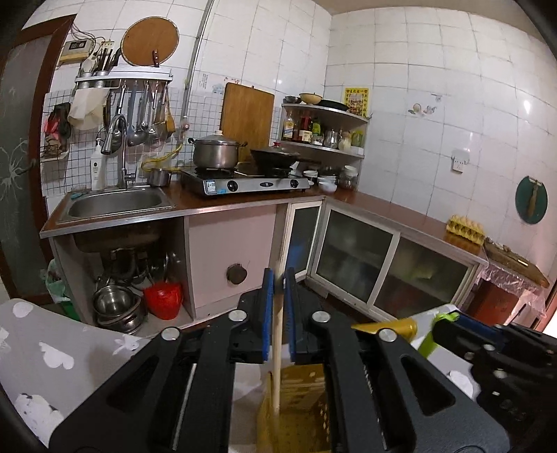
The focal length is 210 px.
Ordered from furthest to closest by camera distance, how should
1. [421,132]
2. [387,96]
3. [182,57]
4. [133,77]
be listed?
1. [387,96]
2. [421,132]
3. [182,57]
4. [133,77]

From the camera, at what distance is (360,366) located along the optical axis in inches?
2.01

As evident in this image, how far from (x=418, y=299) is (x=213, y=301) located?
120.8 centimetres

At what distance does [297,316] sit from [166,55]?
146.8cm

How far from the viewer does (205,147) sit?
98.2cm

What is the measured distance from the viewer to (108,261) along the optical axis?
1029 mm

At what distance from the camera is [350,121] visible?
5.375 feet

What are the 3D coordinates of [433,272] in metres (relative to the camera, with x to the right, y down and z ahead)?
(0.867, 0.281, 0.954)

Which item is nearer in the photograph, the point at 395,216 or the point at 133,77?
the point at 133,77

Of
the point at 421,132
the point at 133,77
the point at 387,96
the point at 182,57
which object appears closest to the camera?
the point at 133,77

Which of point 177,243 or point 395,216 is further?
point 395,216

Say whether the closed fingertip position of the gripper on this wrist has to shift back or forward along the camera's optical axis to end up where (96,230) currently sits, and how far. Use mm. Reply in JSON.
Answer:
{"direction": "forward", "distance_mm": 480}

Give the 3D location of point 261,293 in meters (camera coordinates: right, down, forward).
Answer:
(-0.008, 0.034, 0.097)

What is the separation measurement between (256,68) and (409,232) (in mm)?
1526

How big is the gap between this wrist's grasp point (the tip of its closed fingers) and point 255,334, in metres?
0.059

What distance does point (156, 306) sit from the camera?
904mm

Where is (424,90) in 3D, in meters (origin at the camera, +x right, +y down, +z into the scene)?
(1.160, -1.038, 1.167)

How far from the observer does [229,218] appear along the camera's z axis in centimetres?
101.6

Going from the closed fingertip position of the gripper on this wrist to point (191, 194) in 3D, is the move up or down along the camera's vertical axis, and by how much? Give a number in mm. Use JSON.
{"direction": "up", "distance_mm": 166}

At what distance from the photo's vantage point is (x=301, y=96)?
148.2cm

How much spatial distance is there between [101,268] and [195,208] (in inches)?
36.42

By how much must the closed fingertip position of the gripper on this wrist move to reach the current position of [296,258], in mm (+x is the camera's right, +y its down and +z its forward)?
(126, 213, 1324)

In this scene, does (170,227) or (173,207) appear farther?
(170,227)

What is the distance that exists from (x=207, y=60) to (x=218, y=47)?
13.8 cm

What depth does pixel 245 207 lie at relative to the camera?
1.062 metres

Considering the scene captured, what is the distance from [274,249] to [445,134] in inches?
60.04

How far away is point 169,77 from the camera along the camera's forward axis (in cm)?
91.1
